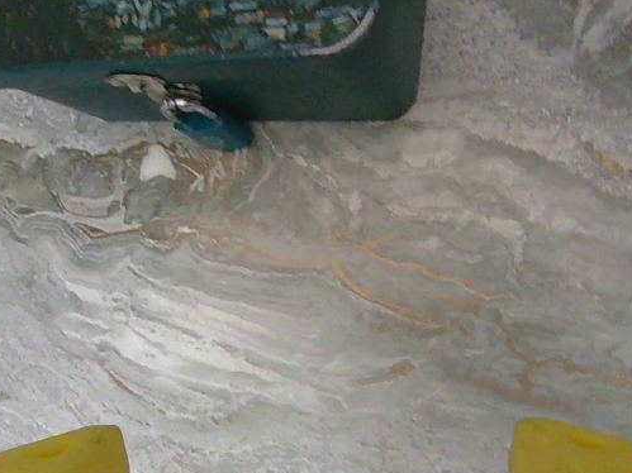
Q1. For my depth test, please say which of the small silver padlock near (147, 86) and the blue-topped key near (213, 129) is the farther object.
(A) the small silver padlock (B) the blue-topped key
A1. (B) the blue-topped key

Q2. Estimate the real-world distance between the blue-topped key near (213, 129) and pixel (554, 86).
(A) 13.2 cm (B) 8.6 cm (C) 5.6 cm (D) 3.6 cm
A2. (A) 13.2 cm

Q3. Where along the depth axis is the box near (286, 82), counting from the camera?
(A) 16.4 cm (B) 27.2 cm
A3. (A) 16.4 cm

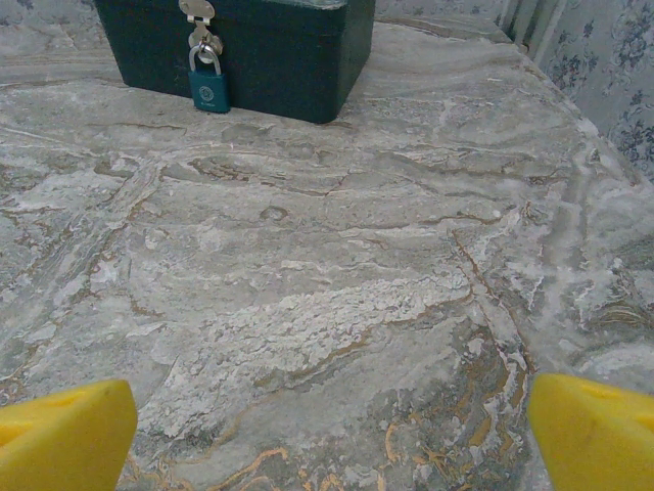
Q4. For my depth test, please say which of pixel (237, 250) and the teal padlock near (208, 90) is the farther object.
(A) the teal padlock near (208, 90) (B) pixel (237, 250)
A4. (A) the teal padlock near (208, 90)

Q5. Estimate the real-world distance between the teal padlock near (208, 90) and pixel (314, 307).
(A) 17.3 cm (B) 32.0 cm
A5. (A) 17.3 cm

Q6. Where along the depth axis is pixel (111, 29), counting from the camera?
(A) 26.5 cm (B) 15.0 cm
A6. (A) 26.5 cm

